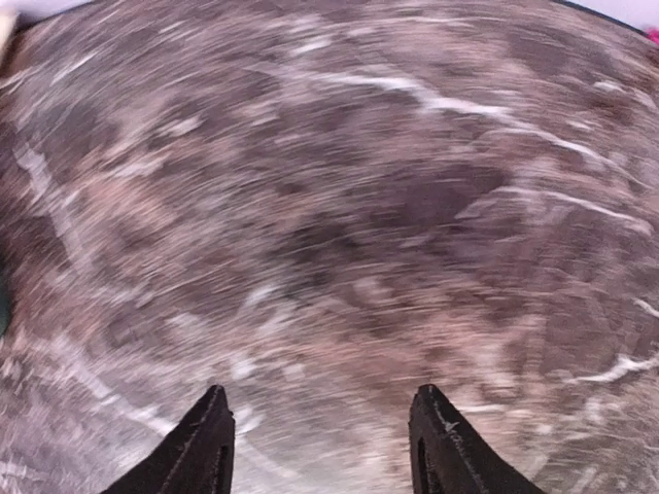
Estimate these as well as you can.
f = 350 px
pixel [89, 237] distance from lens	215 mm
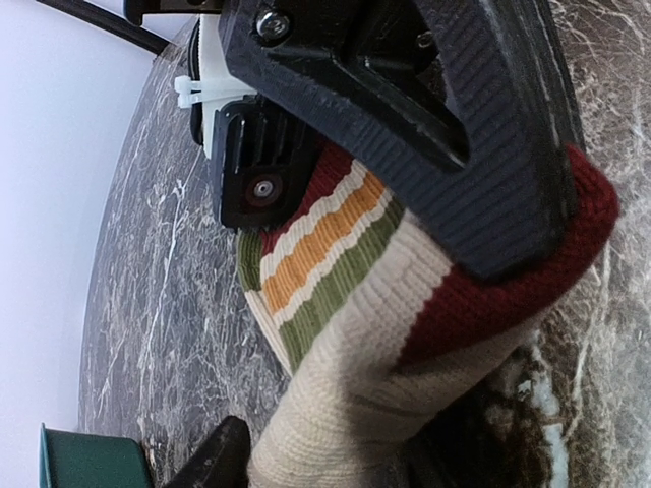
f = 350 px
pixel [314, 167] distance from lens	136 mm
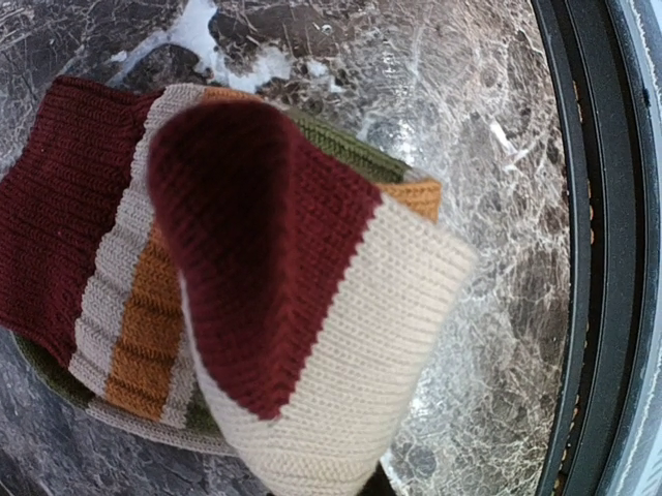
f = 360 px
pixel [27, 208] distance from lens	63 mm
